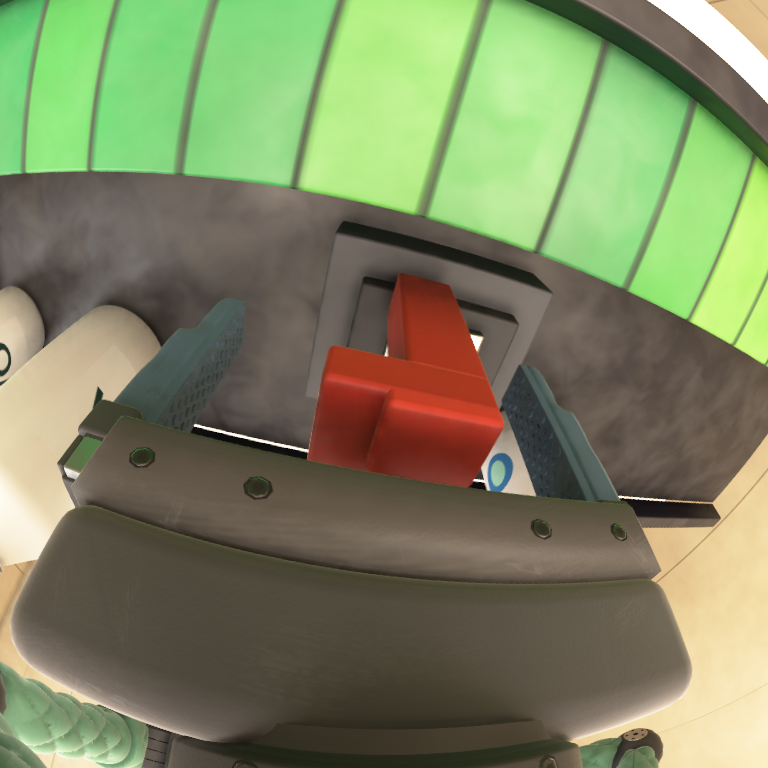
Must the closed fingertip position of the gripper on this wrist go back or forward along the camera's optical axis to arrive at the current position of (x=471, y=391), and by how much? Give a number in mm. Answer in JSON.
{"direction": "back", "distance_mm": 40}

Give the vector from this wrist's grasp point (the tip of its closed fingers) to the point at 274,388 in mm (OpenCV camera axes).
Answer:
(-84, 16, 141)

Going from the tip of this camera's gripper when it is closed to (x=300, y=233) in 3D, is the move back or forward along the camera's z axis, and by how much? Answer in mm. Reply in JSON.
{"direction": "forward", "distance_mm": 75}

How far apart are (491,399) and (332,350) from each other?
0.160 feet

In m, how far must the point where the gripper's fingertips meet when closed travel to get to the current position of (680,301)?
0.15

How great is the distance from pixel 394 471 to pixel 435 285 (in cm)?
10.7

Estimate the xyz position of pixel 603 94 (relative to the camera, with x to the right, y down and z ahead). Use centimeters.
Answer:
(8.6, -11.4, 10.6)

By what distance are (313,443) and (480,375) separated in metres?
0.06

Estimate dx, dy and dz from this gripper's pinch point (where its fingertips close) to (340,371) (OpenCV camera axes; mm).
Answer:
(-11, 9, -48)

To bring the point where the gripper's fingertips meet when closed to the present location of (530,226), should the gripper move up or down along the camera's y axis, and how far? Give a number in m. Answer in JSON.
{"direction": "up", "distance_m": 0.051}

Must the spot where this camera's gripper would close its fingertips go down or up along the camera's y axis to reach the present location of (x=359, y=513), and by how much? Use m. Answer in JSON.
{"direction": "down", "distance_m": 0.033}

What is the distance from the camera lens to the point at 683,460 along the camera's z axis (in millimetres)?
347

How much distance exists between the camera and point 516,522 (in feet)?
0.21

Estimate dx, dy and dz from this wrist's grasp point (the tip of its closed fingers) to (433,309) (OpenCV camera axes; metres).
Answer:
(0.021, -0.019, 0.007)

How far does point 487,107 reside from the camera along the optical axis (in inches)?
4.50

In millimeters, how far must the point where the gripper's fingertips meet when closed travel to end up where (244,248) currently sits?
142

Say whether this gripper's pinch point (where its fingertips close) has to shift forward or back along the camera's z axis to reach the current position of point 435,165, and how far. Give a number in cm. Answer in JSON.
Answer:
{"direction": "back", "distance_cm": 2.4}

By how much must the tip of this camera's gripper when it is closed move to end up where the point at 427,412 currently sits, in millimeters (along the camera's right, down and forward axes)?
(12, 20, -52)

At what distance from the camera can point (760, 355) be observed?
0.17m

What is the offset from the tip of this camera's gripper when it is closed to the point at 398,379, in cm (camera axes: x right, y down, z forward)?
(0.5, 1.1, -4.4)
